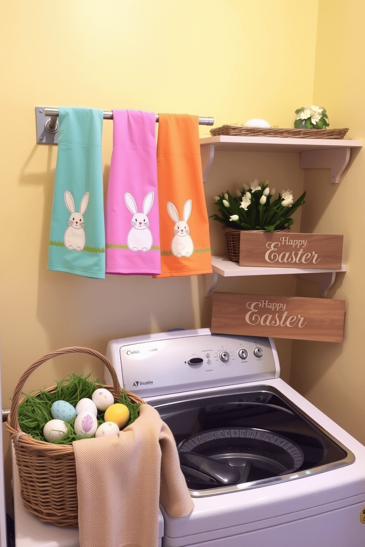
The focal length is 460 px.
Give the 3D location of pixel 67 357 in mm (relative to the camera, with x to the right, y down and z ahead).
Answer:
(-382, 279, 1518)

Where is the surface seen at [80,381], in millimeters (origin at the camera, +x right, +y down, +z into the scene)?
(-254, 270, 1140)

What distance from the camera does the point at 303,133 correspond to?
1355mm

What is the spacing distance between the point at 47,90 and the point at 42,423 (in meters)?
0.94

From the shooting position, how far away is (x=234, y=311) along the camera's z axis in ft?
4.90

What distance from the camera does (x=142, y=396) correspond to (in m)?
1.37

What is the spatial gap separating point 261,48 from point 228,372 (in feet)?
3.53

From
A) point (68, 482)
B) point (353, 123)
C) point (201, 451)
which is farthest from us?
point (353, 123)

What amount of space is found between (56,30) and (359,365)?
134 centimetres

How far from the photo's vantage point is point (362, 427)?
1379 mm

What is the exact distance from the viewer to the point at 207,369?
1437 mm

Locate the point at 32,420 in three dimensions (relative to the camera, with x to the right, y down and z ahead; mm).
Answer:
(-334, 327, 1015)

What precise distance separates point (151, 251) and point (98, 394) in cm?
41

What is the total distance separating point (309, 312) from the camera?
1.49 meters

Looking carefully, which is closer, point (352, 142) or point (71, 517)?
point (71, 517)

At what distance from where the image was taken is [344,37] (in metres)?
1.42

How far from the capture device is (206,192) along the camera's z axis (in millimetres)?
1568

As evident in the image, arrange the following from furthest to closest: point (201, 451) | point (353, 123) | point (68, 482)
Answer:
point (353, 123) → point (201, 451) → point (68, 482)

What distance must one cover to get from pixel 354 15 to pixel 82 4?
812mm

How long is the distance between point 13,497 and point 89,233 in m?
0.69

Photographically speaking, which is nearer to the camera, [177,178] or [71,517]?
[71,517]

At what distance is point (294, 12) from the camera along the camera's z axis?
153 cm

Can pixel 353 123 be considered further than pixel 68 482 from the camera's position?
Yes
